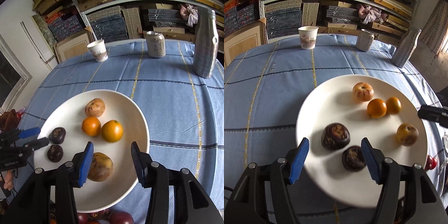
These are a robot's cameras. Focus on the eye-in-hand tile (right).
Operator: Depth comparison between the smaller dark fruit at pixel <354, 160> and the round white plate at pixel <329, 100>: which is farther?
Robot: the round white plate
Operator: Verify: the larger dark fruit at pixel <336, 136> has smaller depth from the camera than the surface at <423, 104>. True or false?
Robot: true
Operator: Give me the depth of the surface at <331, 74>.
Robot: about 26.8 centimetres
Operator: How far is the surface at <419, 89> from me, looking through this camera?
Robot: about 31.8 centimetres
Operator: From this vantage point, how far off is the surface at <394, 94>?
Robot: about 22.8 centimetres
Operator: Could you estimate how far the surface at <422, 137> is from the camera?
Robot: about 16.5 centimetres
